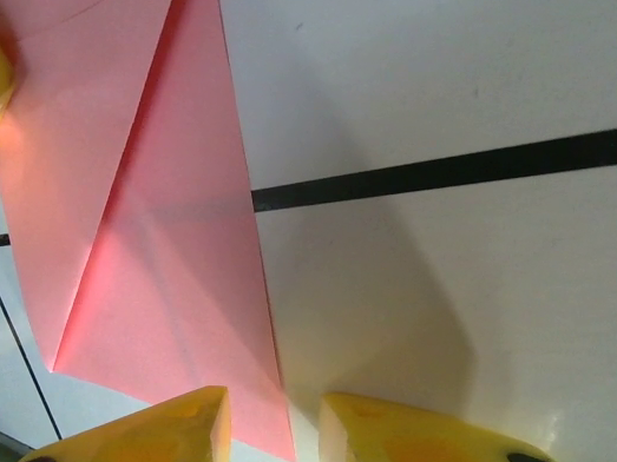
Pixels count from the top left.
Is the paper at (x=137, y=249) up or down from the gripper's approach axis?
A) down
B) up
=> B)
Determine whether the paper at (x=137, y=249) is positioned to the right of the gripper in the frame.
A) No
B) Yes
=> A)
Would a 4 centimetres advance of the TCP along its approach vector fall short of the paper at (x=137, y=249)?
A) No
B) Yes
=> A)
